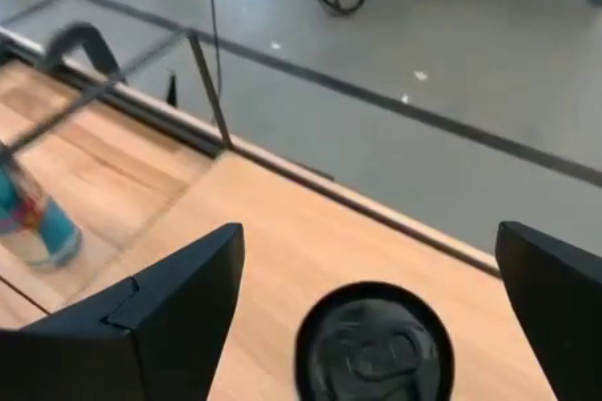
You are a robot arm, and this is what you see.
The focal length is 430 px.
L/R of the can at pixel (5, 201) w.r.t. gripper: Left.
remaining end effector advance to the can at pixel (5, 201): 20.7 cm.
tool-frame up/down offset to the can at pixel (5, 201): 9.0 cm down.
